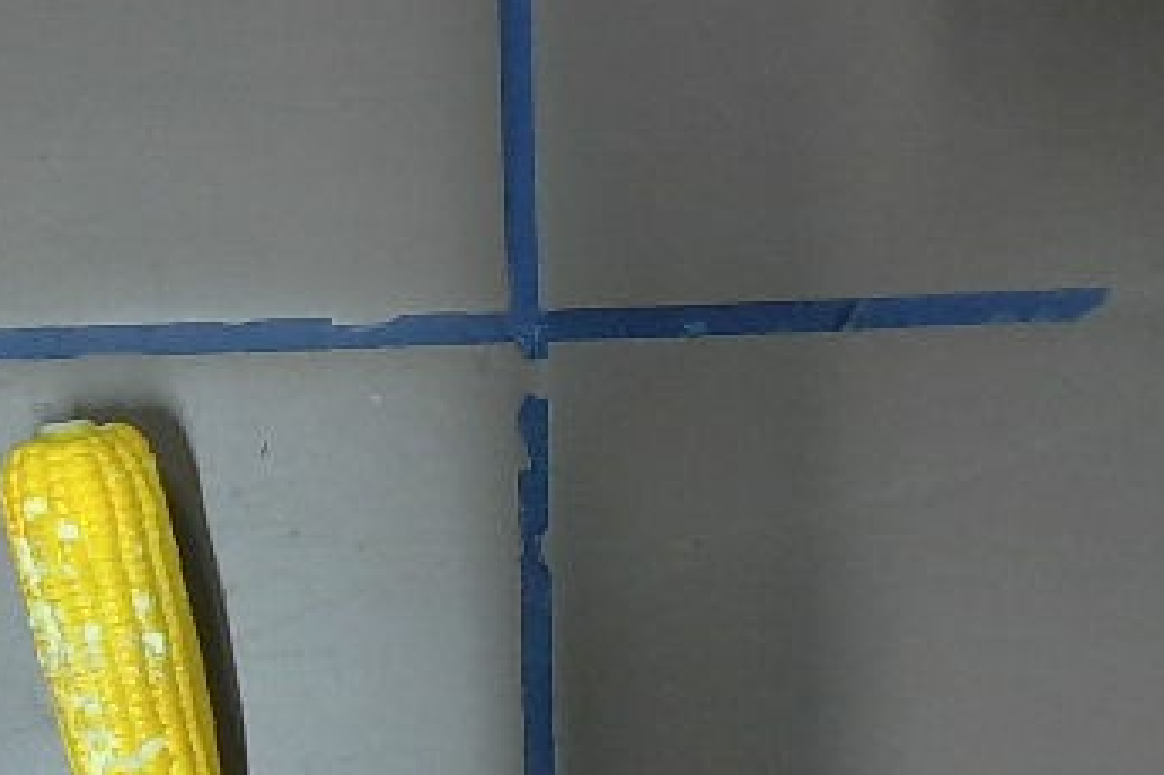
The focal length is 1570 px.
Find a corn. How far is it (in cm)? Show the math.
Location: (86, 512)
Endpoints: (60, 718), (204, 682)
Size in pixels = sqrt((204 - 60)^2 + (718 - 682)^2) = 148 px
Real size: about 4.5 cm
Distance from the camera = focal length * real size / size in pixels = 1570 * 4.5 / 148 = 47.7 cm
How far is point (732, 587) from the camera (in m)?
0.513
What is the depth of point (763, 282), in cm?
49.5
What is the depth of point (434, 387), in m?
0.501
